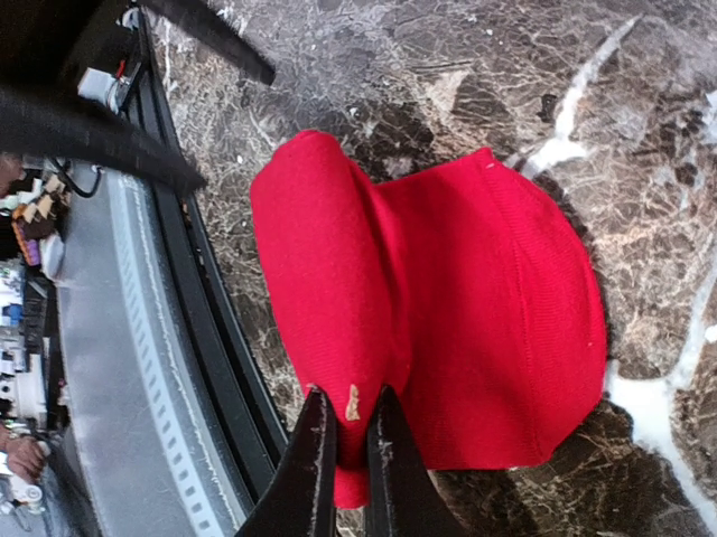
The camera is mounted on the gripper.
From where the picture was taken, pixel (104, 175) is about 35.5cm away.
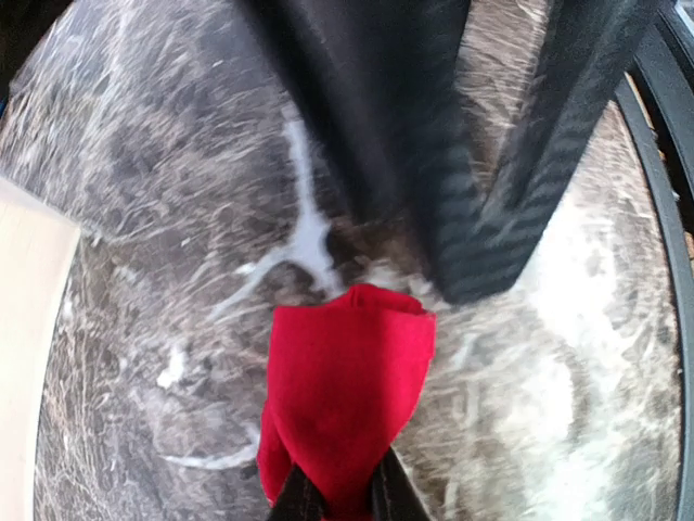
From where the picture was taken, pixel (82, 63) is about 19.7cm away.
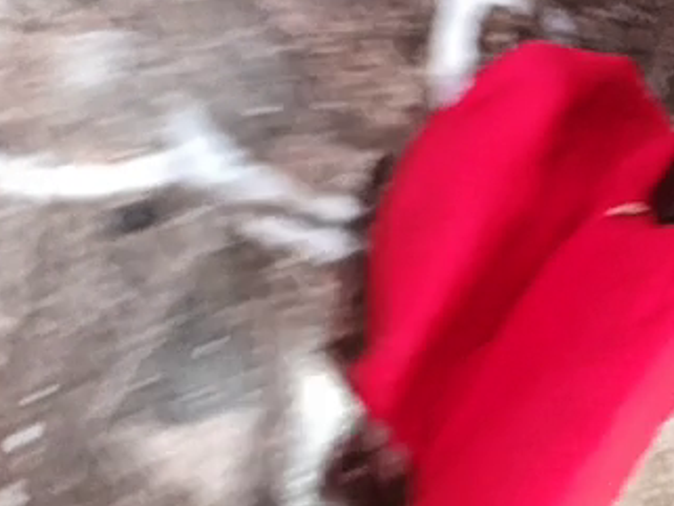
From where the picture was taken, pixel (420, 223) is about 10.3cm away.
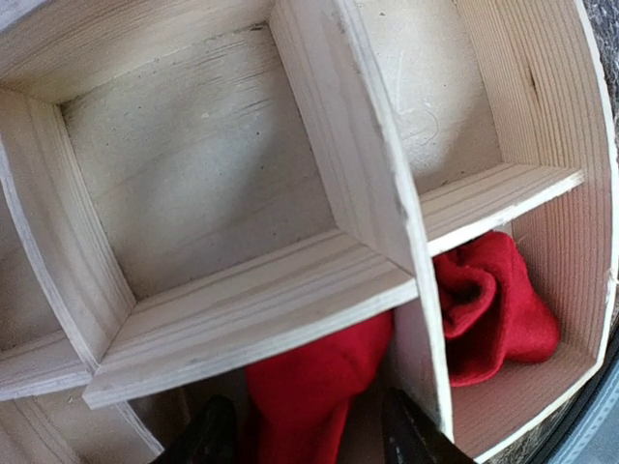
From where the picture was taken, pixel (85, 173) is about 8.9cm away.
